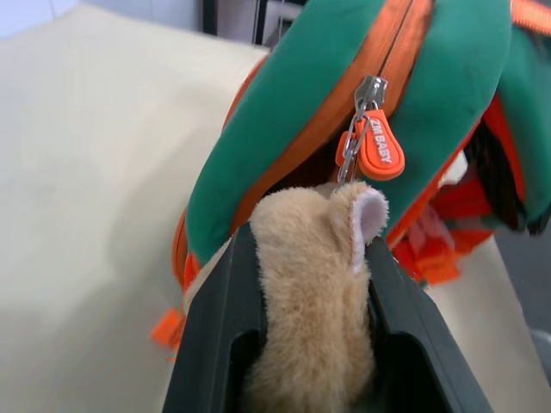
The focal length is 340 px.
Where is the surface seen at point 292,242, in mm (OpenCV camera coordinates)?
(3, 7, 67)

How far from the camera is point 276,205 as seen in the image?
7.5cm

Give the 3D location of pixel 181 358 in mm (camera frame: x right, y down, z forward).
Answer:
(-15, 24, 54)

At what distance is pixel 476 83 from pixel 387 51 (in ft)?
0.101

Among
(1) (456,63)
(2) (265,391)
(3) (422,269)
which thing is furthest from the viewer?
(3) (422,269)

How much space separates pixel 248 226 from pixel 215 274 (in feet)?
0.053

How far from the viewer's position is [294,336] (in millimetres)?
58

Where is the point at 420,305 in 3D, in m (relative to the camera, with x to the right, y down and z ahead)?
(0.027, 0.018, 0.062)

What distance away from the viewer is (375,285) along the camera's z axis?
64 mm

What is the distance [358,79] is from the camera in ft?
0.365

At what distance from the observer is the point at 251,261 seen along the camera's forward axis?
0.223 ft

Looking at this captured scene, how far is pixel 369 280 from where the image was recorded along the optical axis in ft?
0.213

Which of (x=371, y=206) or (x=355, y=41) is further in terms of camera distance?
(x=355, y=41)

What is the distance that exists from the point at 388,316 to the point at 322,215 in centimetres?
2.3

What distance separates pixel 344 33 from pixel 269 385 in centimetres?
10.4

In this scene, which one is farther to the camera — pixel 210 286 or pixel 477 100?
pixel 477 100

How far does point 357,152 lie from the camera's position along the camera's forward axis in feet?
0.322

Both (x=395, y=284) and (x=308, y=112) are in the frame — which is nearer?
(x=395, y=284)

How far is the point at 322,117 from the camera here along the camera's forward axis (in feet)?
0.374

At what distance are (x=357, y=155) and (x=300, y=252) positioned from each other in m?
0.044

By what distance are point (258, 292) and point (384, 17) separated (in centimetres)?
10.1

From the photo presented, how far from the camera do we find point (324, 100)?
113 mm

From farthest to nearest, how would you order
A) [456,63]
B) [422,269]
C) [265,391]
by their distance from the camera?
[422,269] > [456,63] > [265,391]
